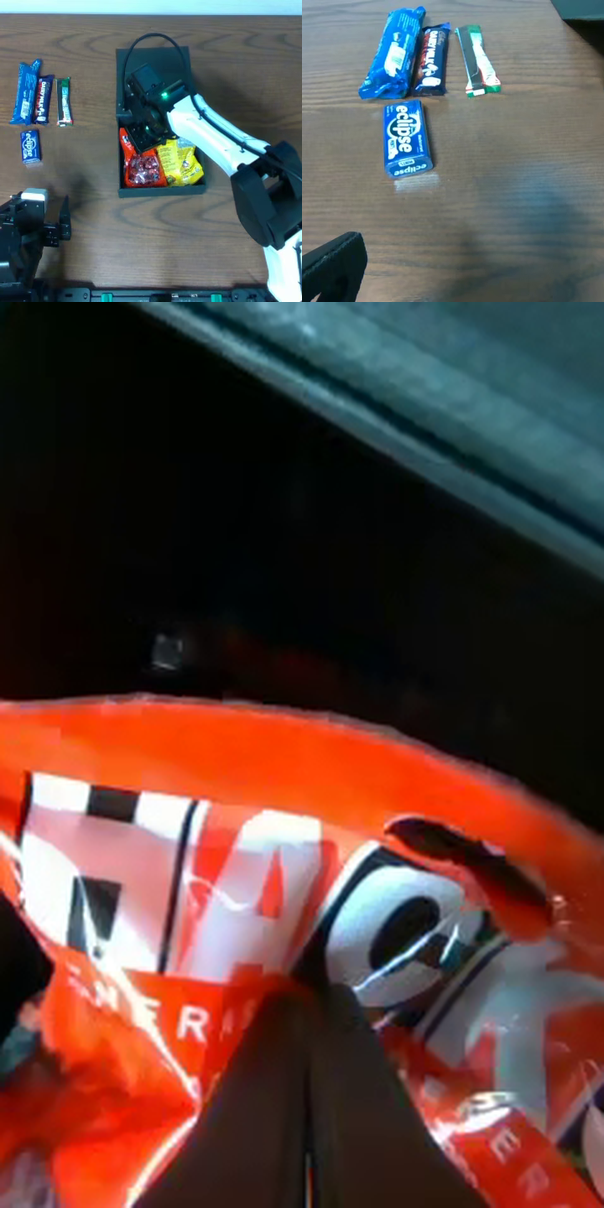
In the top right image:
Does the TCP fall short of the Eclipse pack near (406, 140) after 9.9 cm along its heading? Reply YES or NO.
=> YES
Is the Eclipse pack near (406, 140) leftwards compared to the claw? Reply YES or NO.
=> YES
